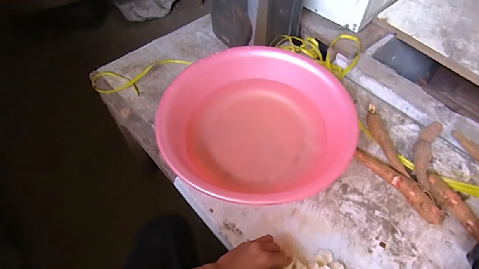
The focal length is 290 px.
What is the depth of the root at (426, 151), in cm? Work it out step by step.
Opposite edges: (436, 121), (422, 187)
Physical span ≈ 15.4 cm
Span in the image = √((436 − 422)² + (187 − 121)²) = 67 px
Depth = focal length × physical span / span in the image = 290 × 15.4 / 67 = 66.7 cm
